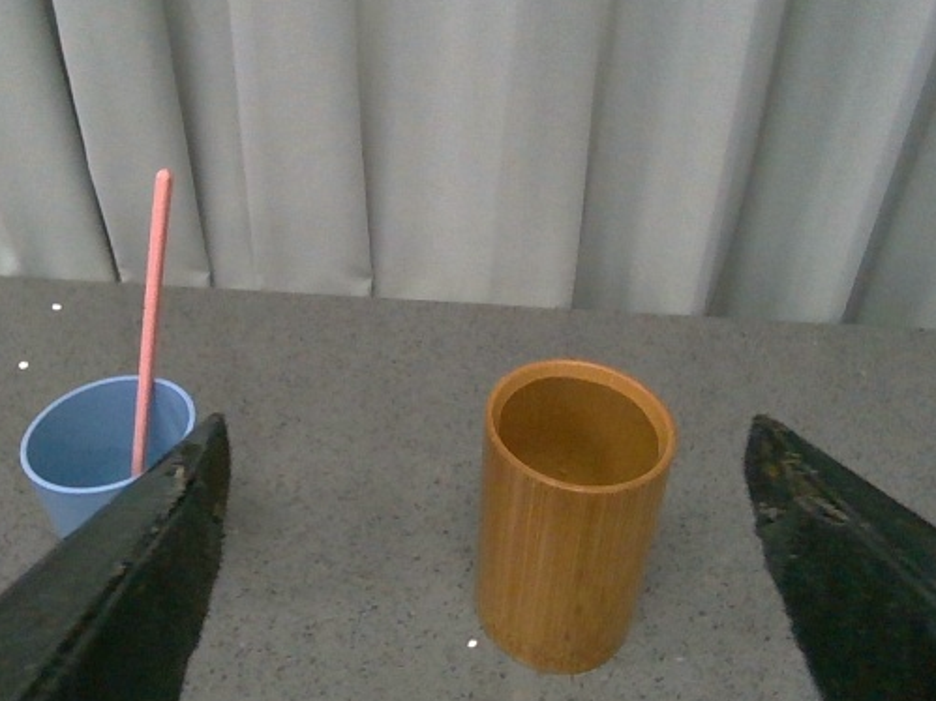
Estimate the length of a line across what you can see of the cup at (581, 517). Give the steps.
Actual span ~ 7.5 cm
Edge pixels: (483, 512), (656, 521)
Span in the image = sqrt((656 - 483)**2 + (521 - 512)**2) = 173 px
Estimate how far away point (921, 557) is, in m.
0.071
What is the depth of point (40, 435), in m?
0.342
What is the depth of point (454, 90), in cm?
55.2
